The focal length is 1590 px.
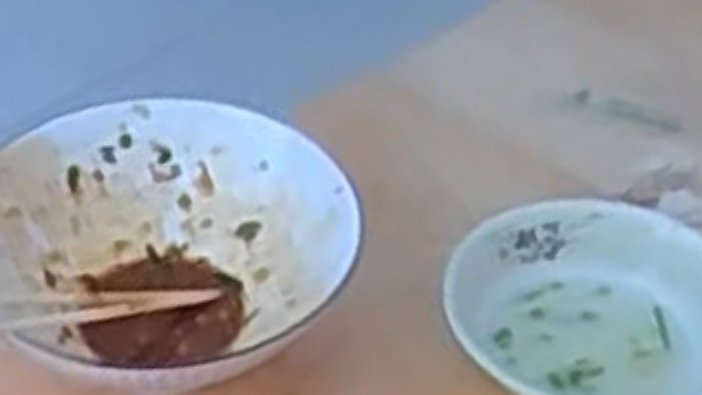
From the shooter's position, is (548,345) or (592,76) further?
(592,76)

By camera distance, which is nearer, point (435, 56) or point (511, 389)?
point (511, 389)

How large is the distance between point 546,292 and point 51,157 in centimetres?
27.2

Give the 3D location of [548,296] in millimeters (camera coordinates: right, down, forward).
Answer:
(103, 52, 852)

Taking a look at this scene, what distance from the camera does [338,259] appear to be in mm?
811

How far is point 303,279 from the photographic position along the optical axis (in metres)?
0.816

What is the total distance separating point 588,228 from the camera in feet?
2.831

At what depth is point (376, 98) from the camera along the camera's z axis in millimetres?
987

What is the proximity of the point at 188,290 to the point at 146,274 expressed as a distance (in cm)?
2.7

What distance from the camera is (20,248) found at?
0.820m

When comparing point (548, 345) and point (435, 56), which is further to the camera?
point (435, 56)

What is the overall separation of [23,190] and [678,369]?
34.3cm

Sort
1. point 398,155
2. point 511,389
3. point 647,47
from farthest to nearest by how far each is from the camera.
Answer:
point 647,47, point 398,155, point 511,389

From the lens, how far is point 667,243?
861mm

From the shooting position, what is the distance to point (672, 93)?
3.350ft

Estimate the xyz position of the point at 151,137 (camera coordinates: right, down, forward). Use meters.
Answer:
(-0.109, -0.033, 0.865)

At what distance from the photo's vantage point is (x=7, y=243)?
81.3 cm

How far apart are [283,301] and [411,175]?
15.1 centimetres

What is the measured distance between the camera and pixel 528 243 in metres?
0.852

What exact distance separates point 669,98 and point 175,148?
1.094 ft

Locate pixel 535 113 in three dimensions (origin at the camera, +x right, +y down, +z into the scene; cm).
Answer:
(11.1, -5.1, 99.3)

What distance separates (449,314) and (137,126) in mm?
197

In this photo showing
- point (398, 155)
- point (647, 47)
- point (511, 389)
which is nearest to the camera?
point (511, 389)
